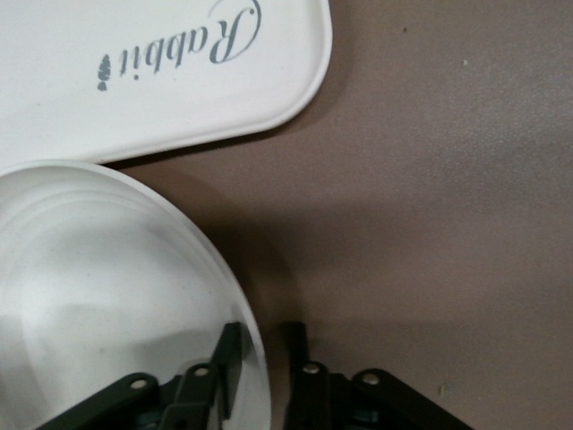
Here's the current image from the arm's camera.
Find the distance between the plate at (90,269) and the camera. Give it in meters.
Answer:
0.18 meters
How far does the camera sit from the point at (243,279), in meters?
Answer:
0.16 meters
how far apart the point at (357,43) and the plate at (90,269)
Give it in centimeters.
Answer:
17 centimeters
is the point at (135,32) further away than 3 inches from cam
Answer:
yes
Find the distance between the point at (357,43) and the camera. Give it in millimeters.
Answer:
140 millimeters
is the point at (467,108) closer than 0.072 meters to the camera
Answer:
no
